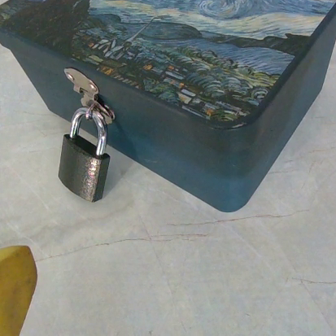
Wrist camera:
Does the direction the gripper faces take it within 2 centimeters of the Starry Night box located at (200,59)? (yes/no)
no
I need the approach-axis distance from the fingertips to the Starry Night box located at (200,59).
2.8 inches
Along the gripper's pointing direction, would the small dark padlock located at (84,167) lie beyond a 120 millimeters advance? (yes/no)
no
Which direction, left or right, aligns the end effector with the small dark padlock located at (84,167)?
left
